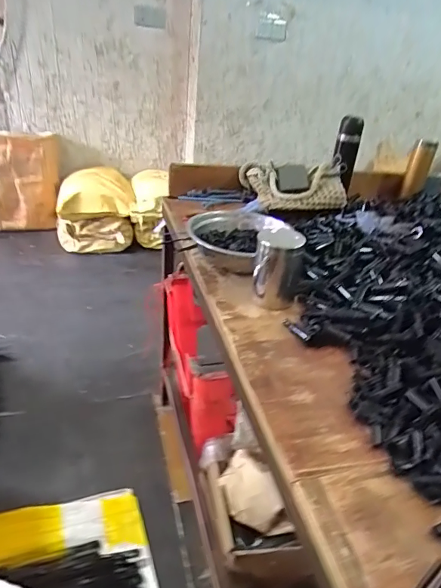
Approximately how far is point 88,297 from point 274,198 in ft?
3.995

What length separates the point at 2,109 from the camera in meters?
2.392

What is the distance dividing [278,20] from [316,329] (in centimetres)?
222.7

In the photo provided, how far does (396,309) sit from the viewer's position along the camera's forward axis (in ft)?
2.200

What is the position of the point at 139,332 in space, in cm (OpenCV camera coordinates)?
(-32.3, 15.3, 172.0)

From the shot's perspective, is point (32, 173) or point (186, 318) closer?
point (186, 318)

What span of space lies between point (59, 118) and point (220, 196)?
1.666 metres

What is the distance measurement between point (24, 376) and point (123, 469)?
20.31 inches

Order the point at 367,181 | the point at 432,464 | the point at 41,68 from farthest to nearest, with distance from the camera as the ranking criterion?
the point at 41,68 → the point at 367,181 → the point at 432,464

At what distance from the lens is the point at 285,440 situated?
499 mm

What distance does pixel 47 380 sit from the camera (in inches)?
60.97

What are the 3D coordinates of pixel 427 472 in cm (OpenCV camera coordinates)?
(21.7, 18.8, 44.8)

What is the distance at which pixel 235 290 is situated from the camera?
2.537 feet

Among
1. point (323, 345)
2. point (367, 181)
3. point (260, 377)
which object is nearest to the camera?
point (260, 377)

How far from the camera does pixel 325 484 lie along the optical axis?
449 millimetres

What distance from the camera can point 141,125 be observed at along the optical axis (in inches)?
102.31

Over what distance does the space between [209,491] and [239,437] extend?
0.995 ft

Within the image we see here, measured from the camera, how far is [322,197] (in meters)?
1.051

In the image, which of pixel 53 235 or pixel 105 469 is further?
pixel 53 235

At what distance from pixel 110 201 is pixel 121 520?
5.325 feet

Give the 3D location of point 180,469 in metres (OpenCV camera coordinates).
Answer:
(-0.128, 0.554, 1.356)

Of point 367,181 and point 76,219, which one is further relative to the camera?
point 76,219

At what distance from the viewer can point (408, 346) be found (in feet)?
2.047
